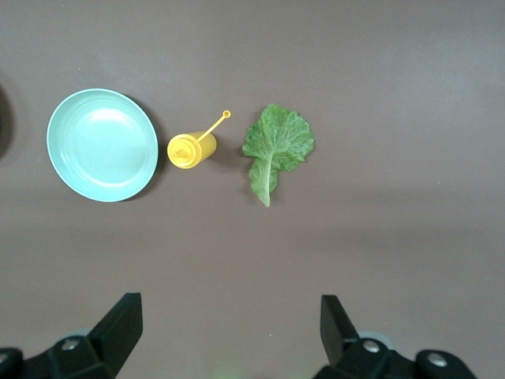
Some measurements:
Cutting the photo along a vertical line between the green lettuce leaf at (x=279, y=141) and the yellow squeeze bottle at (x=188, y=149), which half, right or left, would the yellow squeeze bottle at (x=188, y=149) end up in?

left

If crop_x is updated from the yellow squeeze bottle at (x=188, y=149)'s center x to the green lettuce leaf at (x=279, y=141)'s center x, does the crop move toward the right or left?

right

